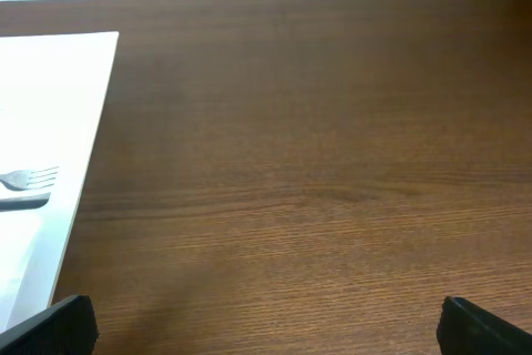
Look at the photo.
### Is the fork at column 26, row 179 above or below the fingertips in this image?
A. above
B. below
A

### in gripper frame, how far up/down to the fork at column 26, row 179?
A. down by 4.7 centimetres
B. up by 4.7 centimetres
A

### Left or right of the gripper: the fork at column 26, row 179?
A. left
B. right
A

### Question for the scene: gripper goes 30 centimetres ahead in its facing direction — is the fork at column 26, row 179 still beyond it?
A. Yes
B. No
B

